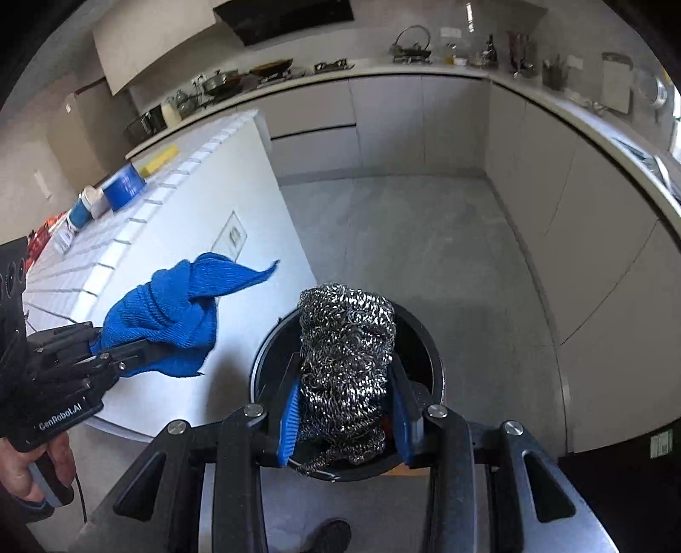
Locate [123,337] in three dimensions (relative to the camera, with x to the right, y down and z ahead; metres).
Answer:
(-0.130, 0.026, 0.112)

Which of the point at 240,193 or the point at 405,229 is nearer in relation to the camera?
the point at 240,193

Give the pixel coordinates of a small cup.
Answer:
(83, 209)

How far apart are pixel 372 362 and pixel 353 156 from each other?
5.882 ft

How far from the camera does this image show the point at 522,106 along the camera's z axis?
0.740 meters

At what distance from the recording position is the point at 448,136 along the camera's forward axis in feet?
4.449

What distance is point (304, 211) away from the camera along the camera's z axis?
1.611m

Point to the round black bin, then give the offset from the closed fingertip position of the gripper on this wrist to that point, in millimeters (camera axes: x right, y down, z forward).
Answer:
(417, 347), offset (91, 31, 185)

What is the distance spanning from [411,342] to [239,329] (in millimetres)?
356

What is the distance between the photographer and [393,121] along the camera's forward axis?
1348mm

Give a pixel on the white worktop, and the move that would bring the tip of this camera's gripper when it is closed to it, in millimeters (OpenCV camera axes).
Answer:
(170, 238), offset (-246, -114, 177)

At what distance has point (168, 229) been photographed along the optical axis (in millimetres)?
298

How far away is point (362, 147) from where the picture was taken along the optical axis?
153.3cm

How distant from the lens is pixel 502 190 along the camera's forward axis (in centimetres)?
125.8

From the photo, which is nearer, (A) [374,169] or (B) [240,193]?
(B) [240,193]

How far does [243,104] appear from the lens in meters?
1.279

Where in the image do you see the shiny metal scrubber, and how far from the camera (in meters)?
[347, 362], 0.087 meters

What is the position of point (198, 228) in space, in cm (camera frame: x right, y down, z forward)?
(-23.8, -10.8, 37.5)

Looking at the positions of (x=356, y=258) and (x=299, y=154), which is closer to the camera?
(x=356, y=258)

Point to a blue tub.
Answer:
[124,185]

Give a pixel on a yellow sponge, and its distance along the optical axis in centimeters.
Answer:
[160,161], 36.1 centimeters

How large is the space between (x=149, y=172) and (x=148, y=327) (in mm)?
409

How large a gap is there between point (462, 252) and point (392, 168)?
32.92 inches
